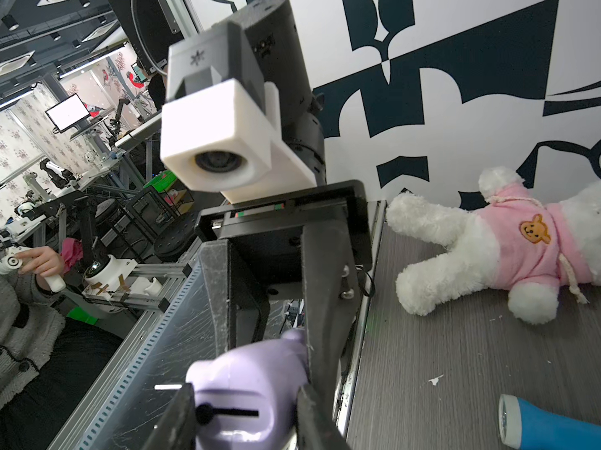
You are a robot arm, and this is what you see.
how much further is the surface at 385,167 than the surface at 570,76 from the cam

Looks like 166 millimeters.

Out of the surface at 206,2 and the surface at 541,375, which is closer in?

The closer one is the surface at 541,375.

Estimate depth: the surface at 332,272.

The surface at 332,272 sits about 132 millimeters away.

